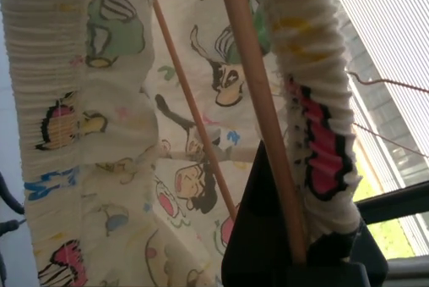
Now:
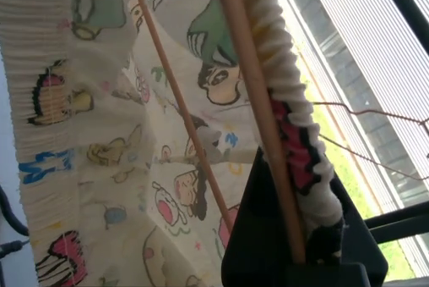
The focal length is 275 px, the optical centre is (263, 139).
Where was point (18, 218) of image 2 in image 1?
[14, 196]
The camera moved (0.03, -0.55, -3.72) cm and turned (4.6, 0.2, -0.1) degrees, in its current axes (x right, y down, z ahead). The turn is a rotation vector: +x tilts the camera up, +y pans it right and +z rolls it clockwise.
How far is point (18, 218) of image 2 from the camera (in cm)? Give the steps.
Match in image 1: (14, 196)
Lens distortion: too large to triangulate
Estimated depth ≈ 92.6 cm
